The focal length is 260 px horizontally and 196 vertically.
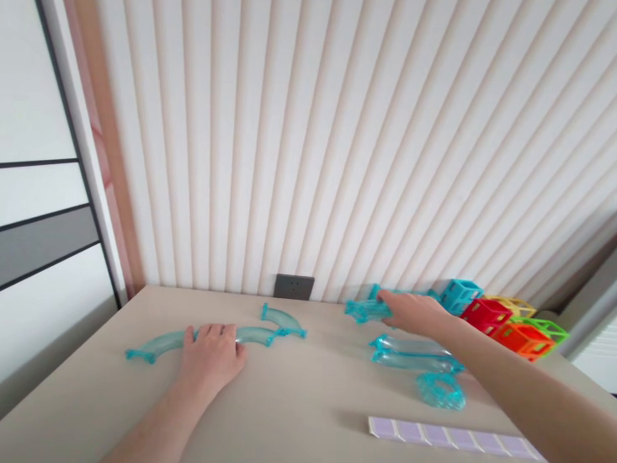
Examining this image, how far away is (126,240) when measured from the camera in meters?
0.547

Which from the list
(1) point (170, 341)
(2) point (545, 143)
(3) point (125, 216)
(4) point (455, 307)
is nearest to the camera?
(1) point (170, 341)

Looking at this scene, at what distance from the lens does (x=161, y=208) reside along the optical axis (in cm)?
50.8

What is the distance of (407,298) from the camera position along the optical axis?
456 mm

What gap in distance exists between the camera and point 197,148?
44.6cm

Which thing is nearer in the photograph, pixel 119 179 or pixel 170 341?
pixel 170 341

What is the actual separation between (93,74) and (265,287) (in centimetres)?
58.8

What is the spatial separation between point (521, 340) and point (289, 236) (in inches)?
17.91

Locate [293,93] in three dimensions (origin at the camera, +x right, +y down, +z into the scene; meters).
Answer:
(-0.025, -0.275, 0.407)

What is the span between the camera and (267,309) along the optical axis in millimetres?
557

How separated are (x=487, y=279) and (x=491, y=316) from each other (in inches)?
5.51

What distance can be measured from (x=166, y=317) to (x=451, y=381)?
539 millimetres

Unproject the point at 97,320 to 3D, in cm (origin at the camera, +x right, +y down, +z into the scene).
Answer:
(-41.6, 23.3, 47.0)

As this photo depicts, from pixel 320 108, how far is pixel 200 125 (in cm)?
19.5

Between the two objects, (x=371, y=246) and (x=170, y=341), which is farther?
(x=371, y=246)

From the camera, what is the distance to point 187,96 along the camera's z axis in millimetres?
403

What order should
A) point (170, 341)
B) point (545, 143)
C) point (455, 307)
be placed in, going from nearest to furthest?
point (170, 341), point (545, 143), point (455, 307)

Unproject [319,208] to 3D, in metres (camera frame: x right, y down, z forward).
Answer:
(0.020, -0.058, 0.515)

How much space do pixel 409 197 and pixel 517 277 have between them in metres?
0.385

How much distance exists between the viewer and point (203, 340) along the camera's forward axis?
397 mm

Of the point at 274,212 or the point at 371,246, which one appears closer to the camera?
the point at 274,212

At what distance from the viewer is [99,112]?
1.334 ft

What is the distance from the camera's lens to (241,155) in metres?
0.453
